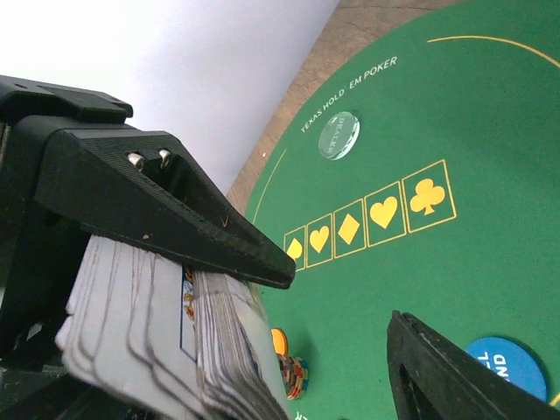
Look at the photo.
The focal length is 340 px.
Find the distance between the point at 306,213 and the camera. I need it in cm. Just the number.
43.0
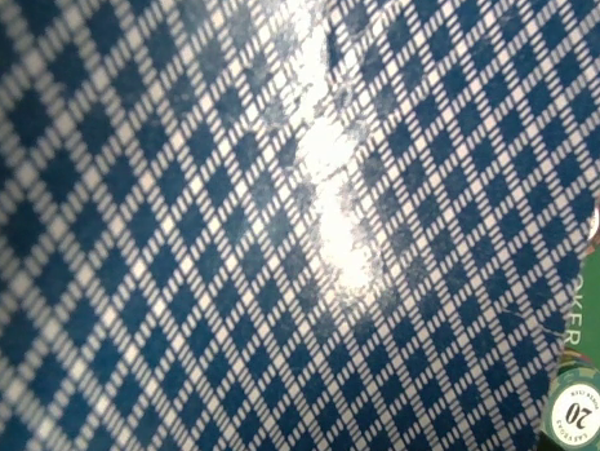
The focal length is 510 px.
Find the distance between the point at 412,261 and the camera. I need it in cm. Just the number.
5.0
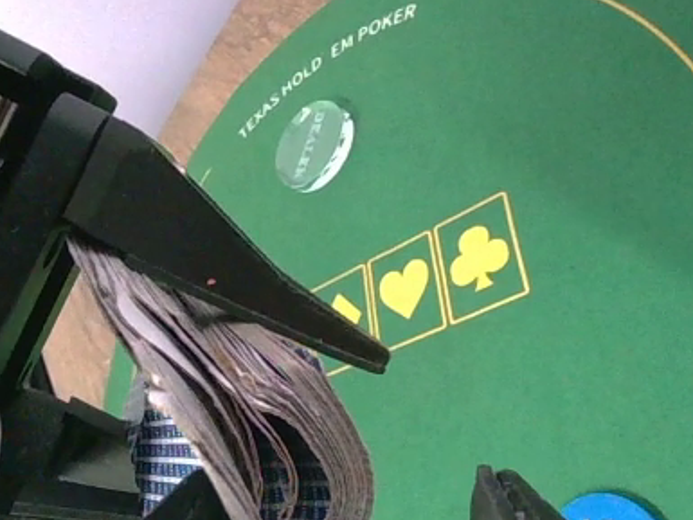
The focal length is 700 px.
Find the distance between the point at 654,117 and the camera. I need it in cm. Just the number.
30.1
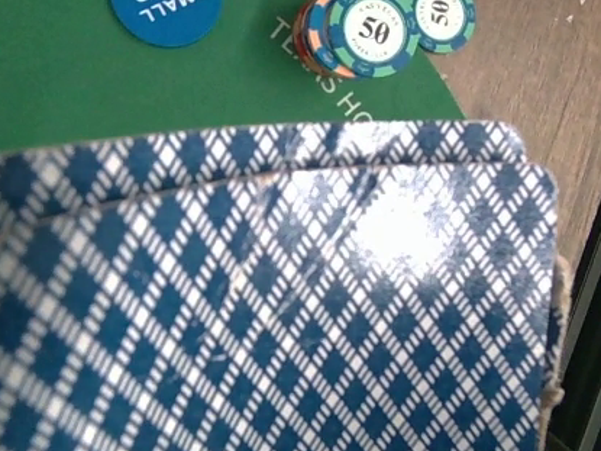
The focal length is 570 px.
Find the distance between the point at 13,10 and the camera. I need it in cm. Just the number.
23.4
